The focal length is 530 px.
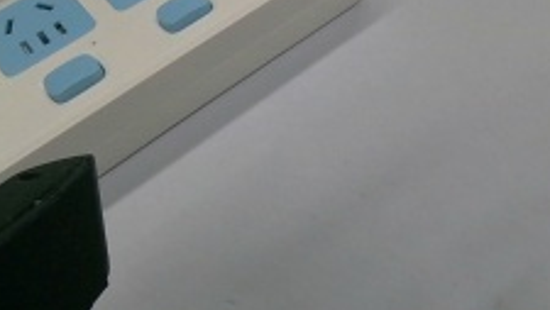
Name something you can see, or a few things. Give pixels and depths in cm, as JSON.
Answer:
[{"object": "power strip", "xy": [130, 32], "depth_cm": 18.3}]

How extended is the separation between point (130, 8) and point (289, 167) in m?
0.078

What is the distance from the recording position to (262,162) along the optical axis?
0.600ft

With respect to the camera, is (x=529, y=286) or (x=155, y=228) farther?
(x=155, y=228)

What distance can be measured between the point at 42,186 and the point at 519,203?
5.33 inches

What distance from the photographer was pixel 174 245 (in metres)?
0.172

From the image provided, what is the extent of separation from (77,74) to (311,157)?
0.079m

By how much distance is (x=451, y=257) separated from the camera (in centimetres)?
15.4

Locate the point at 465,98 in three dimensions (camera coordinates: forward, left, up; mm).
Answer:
(183, -68, 20)

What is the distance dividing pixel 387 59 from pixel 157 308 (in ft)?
0.388

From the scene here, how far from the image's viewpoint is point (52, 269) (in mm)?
79

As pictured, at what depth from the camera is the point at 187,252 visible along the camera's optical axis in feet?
0.557

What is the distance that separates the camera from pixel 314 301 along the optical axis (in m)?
0.155

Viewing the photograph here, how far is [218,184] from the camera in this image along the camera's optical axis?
181 millimetres

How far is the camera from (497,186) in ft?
0.537

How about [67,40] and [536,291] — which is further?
[67,40]

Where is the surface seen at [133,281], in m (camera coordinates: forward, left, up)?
(0.168, 0.043, -0.039)

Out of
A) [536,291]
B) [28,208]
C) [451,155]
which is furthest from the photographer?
[451,155]
